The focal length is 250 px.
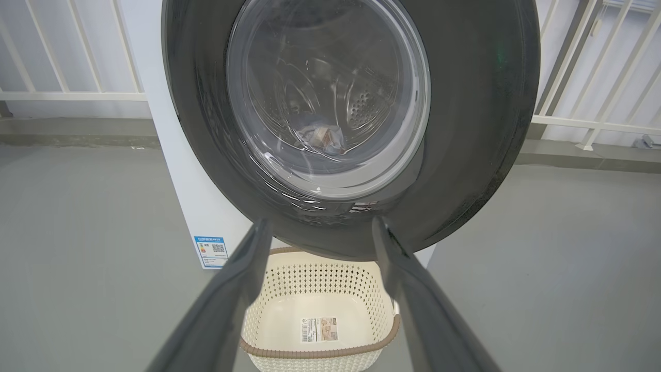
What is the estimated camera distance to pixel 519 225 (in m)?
0.842

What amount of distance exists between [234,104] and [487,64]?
347 mm

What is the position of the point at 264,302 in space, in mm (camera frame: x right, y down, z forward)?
(-137, 261, 538)

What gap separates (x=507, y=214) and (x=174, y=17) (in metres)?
1.081

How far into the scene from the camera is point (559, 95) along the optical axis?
1.186m

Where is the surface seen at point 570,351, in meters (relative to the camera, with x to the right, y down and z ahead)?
(0.500, 0.352, 0.485)

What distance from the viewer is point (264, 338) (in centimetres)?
49.1

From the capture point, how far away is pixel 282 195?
0.433 meters

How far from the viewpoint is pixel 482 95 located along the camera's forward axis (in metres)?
0.230

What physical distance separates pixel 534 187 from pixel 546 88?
1.700 feet

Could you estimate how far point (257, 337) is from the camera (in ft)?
1.582

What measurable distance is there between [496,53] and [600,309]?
763 mm

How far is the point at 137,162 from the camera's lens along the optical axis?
1.002 m

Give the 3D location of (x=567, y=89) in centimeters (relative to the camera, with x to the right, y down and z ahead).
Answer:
(115.8, -44.7, 116.0)

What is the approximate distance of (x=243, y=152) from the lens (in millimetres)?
426

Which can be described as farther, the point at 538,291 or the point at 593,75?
the point at 593,75

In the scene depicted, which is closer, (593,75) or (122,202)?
(122,202)

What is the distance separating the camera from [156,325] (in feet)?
1.645

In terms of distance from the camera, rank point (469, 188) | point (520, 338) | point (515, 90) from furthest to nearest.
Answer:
point (520, 338), point (469, 188), point (515, 90)

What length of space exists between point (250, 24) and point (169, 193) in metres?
0.716

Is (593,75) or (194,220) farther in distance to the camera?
(593,75)

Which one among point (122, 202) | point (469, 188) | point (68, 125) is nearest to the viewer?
point (469, 188)

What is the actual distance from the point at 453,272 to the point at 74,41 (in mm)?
1462
